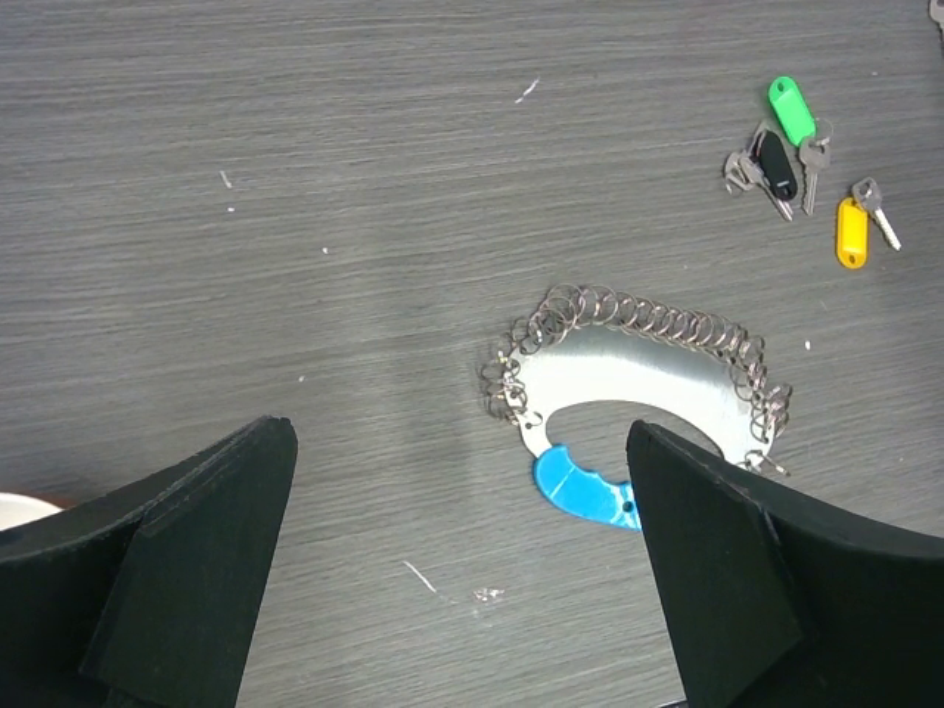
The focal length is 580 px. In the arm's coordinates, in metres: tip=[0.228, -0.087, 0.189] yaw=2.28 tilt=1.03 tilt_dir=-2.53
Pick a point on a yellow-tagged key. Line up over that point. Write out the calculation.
Yellow-tagged key: at (853, 220)
Where the gripper would land: (413, 435)
Error right in the picture ≈ 0.288 m
Error up in the picture ≈ 0.139 m
Picture right, in the arm's axes = (cos(yaw), sin(yaw)) = (cos(2.28), sin(2.28)) = (-0.651, 0.759)
Picture up, in the arm's axes = (-sin(yaw), cos(yaw)) = (-0.759, -0.651)
Move = error right × picture right + error up × picture up = 0.288 × (-0.651, 0.759) + 0.139 × (-0.759, -0.651) = (-0.293, 0.128) m
New position = tip + move = (0.228, -0.087) + (-0.293, 0.128) = (-0.065, 0.041) m
Length of the move = √((-0.293)² + 0.128²) = 0.320 m
Lined up before moving (within 0.02 m)? 0.320 ≥ 0.02, so no
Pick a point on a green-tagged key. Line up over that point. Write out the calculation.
Green-tagged key: at (794, 117)
Where the gripper would land: (413, 435)
Error right in the picture ≈ 0.246 m
Error up in the picture ≈ 0.205 m
Picture right, in the arm's axes = (cos(yaw), sin(yaw)) = (cos(2.28), sin(2.28)) = (-0.651, 0.759)
Picture up, in the arm's axes = (-sin(yaw), cos(yaw)) = (-0.759, -0.651)
Move = error right × picture right + error up × picture up = 0.246 × (-0.651, 0.759) + 0.205 × (-0.759, -0.651) = (-0.316, 0.053) m
New position = tip + move = (0.228, -0.087) + (-0.316, 0.053) = (-0.088, -0.034) m
Length of the move = √((-0.316)² + 0.053²) = 0.320 m
Lined up before moving (within 0.02 m)? 0.320 ≥ 0.02, so no
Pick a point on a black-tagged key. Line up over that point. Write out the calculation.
Black-tagged key: at (769, 148)
Where the gripper would land: (413, 435)
Error right in the picture ≈ 0.227 m
Error up in the picture ≈ 0.183 m
Picture right, in the arm's axes = (cos(yaw), sin(yaw)) = (cos(2.28), sin(2.28)) = (-0.651, 0.759)
Picture up, in the arm's axes = (-sin(yaw), cos(yaw)) = (-0.759, -0.651)
Move = error right × picture right + error up × picture up = 0.227 × (-0.651, 0.759) + 0.183 × (-0.759, -0.651) = (-0.287, 0.053) m
New position = tip + move = (0.228, -0.087) + (-0.287, 0.053) = (-0.059, -0.034) m
Length of the move = √((-0.287)² + 0.053²) = 0.292 m
Lined up before moving (within 0.02 m)? 0.292 ≥ 0.02, so no
